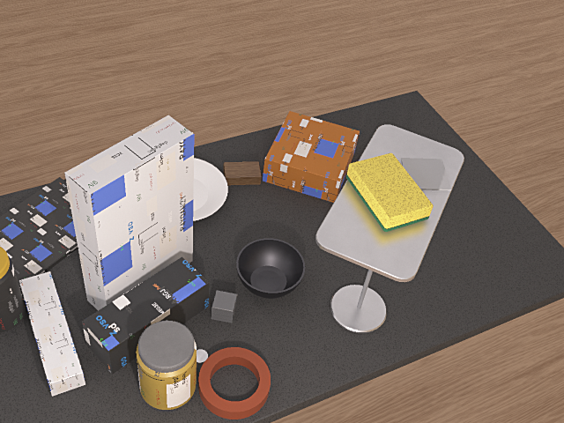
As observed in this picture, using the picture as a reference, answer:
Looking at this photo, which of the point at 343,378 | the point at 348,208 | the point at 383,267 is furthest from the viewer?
the point at 343,378

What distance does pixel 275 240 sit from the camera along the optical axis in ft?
4.027

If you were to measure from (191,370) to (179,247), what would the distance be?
9.70 inches

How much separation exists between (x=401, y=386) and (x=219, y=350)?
3.704ft

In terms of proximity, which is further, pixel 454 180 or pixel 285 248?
pixel 285 248

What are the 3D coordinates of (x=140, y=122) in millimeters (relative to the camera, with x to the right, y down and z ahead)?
(-555, -348, 2749)

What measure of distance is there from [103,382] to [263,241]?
356mm

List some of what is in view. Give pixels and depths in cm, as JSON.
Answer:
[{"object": "sponge", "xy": [389, 192], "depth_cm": 95.2}, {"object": "box", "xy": [52, 334], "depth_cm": 107.1}]

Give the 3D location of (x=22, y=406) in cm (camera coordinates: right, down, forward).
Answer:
(-38.1, 28.7, 102.8)

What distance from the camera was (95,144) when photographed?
2641 millimetres

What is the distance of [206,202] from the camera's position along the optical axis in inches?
52.39

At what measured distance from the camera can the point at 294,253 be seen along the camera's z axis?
1222mm

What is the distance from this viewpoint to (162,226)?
3.604ft

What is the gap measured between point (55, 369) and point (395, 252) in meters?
0.526

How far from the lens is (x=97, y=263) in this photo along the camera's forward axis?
103.5cm

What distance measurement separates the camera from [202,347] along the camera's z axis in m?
1.125

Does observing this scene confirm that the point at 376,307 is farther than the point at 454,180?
Yes

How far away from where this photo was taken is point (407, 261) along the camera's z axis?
0.910m
